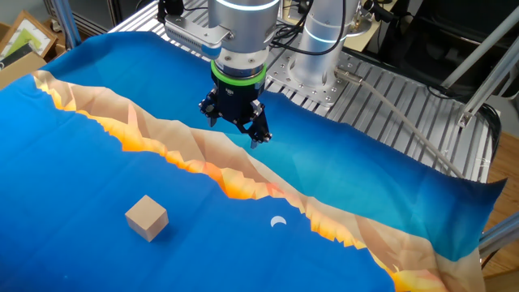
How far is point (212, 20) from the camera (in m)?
0.506
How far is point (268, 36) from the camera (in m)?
0.517
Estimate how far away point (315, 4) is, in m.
0.968
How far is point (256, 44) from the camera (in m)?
0.514
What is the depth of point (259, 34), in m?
0.502
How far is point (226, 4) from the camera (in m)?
0.468
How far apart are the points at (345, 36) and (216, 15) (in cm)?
63.0
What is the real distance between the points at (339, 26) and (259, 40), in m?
0.545
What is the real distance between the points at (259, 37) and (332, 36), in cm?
56.0
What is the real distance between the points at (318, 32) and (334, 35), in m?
0.045
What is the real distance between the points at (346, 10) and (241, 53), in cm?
54.0
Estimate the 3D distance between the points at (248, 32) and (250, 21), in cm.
1.4
